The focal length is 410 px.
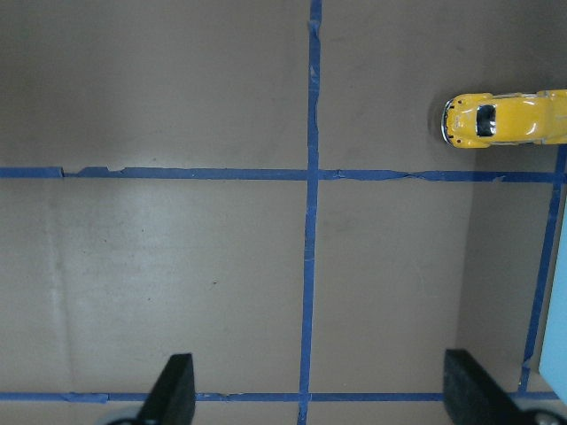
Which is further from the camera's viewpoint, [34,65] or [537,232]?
[537,232]

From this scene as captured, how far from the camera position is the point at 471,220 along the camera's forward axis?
404mm

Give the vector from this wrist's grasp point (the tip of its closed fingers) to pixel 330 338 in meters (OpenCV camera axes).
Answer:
(0.035, 0.074, 0.268)

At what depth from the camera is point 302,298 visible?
1.370ft

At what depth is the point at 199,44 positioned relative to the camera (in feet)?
1.18

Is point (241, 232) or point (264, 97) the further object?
point (241, 232)

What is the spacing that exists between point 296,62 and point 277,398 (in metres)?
0.34

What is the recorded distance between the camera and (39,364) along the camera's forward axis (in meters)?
0.43

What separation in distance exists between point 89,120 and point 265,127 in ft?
0.52

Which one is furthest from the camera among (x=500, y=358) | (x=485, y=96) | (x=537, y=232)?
(x=500, y=358)

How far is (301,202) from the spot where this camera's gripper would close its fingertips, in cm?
24.5

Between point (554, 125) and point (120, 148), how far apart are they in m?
0.38

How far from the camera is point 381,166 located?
0.39 metres

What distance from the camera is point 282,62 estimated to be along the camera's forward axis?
366mm

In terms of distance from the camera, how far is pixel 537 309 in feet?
1.40

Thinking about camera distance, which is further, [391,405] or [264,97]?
[391,405]

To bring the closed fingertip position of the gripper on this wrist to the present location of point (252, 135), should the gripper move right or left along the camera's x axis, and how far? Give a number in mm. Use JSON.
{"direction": "left", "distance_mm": 42}

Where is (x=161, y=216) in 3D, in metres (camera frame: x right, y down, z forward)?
(-0.118, 0.004, 0.395)

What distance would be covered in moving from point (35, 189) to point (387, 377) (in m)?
0.40

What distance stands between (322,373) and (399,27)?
1.139 feet

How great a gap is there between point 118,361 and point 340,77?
0.36 metres

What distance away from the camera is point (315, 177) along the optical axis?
1.280 feet

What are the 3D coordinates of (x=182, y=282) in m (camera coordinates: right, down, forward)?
(-0.103, 0.069, 0.410)

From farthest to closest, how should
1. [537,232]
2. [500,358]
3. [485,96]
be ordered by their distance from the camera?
[500,358] → [537,232] → [485,96]

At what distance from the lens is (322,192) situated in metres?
0.39

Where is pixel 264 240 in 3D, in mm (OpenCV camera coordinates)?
(-20, 27, 403)

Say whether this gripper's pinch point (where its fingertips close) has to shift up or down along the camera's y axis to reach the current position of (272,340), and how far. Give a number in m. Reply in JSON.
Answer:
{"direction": "down", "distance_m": 0.075}
